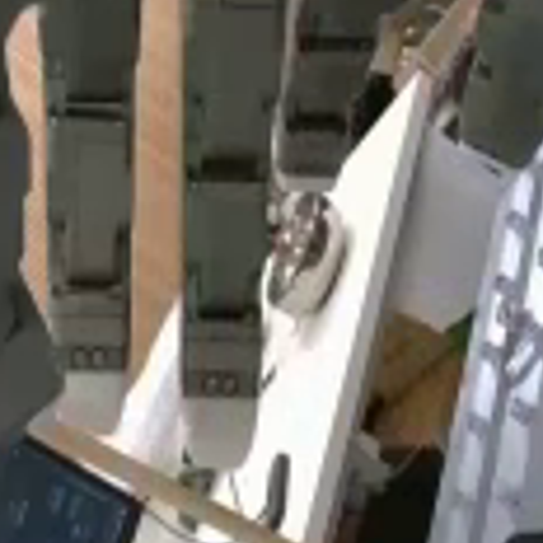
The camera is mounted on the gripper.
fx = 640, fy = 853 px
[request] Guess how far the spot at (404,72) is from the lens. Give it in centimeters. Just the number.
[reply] 250.2
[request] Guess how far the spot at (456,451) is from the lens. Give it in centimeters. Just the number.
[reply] 26.3
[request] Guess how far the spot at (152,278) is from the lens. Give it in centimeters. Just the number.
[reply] 258.8
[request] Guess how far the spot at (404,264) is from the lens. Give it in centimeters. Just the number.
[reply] 67.4
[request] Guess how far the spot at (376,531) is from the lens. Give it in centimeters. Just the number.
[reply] 93.5
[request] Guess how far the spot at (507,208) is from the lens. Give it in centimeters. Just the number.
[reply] 30.6
